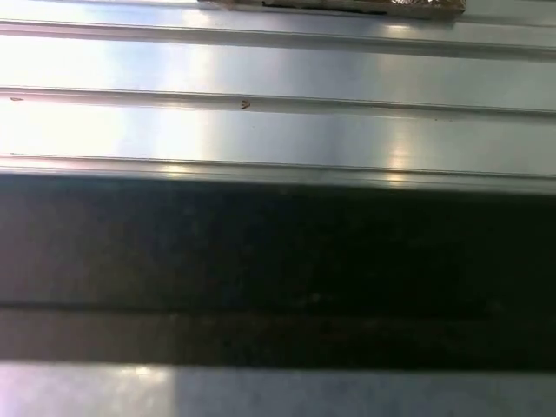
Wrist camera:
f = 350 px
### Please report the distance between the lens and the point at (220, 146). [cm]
The depth is 20.3 cm.

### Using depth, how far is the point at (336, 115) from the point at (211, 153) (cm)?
My estimate is 7.8 cm.

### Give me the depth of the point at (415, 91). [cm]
Around 20.6 cm.

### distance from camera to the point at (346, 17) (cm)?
Looks like 20.6 cm.

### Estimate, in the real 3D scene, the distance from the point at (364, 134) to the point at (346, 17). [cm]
7.2 cm or so.

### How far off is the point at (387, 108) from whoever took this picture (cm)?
Roughly 20.7 cm from the viewpoint.

